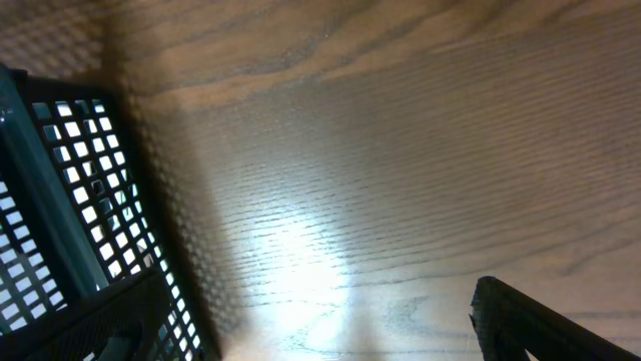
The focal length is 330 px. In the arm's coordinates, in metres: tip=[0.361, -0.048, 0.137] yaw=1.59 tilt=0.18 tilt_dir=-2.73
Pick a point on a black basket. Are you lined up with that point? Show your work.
Black basket: at (74, 182)
Spot straight below the gripper: (333, 174)
Gap right in the image ~ -0.144 m
Gap up in the image ~ 0.010 m (measured parallel to the ground, though from here the point appears below the landing spot)
Image right, in the arm's axes = (cos(yaw), sin(yaw)) = (cos(1.59), sin(1.59)) = (-0.019, 1.000)
Image up, in the arm's axes = (-sin(yaw), cos(yaw)) = (-1.000, -0.019)
Move = gap right * image right + gap up * image up = -0.144 * (-0.019, 1.000) + 0.010 * (-1.000, -0.019) = (-0.007, -0.144) m
New position = tip + move = (0.361, -0.048) + (-0.007, -0.144) = (0.354, -0.192) m
Distance to move = sqrt((-0.007)**2 + (-0.144)**2) = 0.144 m
Lined up (within 0.02 m)? 0.144 >= 0.02, so no
